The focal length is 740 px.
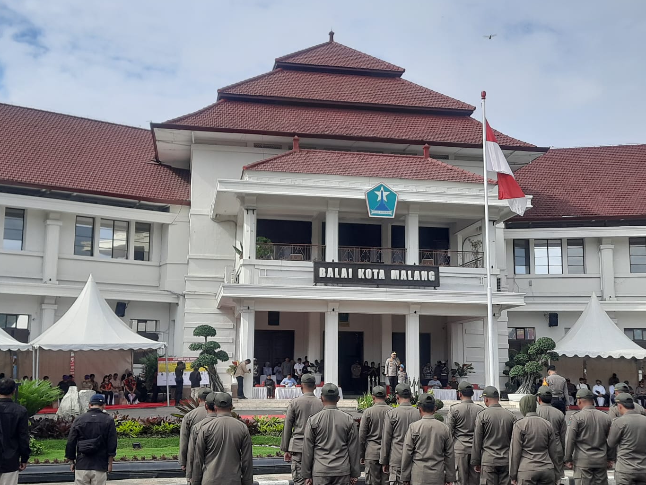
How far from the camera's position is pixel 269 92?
91.6 ft

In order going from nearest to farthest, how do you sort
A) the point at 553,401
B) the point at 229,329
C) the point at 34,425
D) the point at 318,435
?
the point at 318,435 → the point at 553,401 → the point at 34,425 → the point at 229,329

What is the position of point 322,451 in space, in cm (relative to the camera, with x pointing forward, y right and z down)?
(799, 0, 226)

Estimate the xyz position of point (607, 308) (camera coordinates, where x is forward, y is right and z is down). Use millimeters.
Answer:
(27523, 10691, 2470)

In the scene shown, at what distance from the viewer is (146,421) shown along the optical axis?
591 inches

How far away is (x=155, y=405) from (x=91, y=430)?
13694mm

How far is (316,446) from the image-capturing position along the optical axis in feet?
26.4

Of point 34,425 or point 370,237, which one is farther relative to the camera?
point 370,237

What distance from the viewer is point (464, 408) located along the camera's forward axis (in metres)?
9.46

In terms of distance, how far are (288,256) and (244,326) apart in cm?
296

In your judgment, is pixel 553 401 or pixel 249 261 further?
pixel 249 261

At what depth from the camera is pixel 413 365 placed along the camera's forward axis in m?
22.1

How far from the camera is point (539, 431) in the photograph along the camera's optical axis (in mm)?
8247

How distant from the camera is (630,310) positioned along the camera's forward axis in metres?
27.5

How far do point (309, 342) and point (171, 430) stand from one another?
33.6ft

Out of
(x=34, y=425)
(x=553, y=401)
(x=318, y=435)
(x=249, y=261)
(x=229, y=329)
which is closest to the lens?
(x=318, y=435)

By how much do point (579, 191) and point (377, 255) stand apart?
10.9 meters

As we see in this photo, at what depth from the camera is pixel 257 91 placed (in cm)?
2785

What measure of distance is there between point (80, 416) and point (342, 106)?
21.0 m

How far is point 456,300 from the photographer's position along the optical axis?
72.4ft

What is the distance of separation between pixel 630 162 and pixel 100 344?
77.3 feet

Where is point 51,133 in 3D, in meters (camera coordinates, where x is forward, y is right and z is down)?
(28.76, -10.54, -4.22)
